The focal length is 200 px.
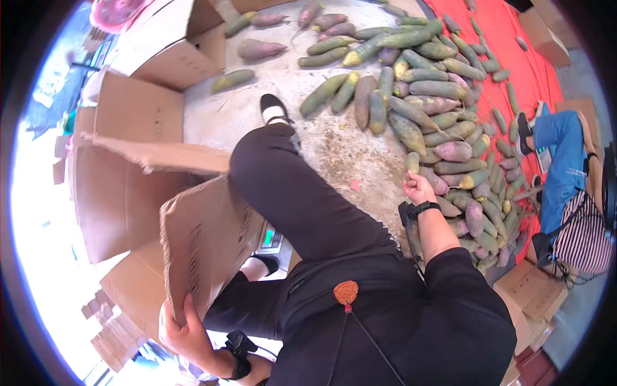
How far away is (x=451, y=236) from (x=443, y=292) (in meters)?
0.19

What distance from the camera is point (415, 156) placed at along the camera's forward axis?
0.58m

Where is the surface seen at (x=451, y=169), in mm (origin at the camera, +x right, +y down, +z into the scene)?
(475, -85, 589)

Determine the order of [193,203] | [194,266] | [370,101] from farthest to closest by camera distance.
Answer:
[370,101] → [194,266] → [193,203]

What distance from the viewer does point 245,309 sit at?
41.5cm

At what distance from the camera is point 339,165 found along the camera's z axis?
27.77 inches

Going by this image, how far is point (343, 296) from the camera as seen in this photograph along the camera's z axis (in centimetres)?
24.2

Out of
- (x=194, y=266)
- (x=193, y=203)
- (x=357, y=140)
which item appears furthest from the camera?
(x=357, y=140)

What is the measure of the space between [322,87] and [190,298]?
673 mm

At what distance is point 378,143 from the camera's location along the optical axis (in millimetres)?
684

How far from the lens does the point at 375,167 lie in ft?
2.29

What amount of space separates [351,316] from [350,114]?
25.16 inches

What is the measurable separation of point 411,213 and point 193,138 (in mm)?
867

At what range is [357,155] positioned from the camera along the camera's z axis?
27.34 inches

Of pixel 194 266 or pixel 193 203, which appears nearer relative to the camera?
pixel 193 203

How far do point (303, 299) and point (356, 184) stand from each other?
0.48 metres

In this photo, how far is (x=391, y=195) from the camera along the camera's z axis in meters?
0.71

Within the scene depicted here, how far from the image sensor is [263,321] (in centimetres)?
40.2

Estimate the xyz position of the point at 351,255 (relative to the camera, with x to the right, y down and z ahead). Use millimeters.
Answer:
(64, 120, 364)

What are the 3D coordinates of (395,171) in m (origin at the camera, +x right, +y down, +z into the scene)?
(0.289, -0.081, 0.698)

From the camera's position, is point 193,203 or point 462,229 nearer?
point 193,203

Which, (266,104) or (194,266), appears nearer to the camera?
(194,266)

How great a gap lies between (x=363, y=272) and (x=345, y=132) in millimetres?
514
